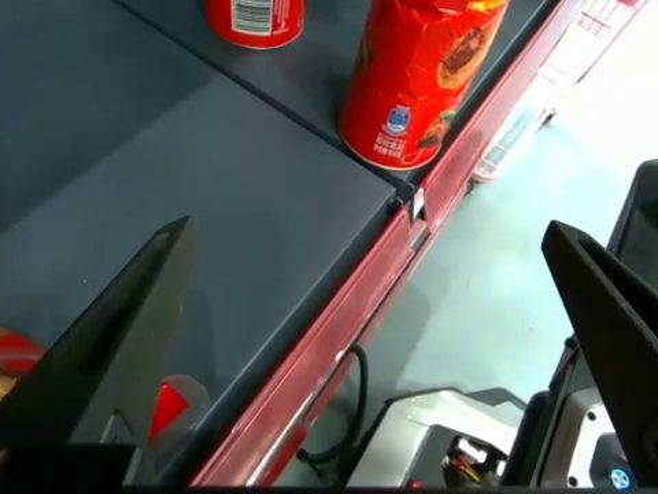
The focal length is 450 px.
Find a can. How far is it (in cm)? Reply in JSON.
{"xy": [427, 40], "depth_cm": 21.0}
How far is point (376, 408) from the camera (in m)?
1.135
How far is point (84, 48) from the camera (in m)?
0.281
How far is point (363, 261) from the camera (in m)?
0.242
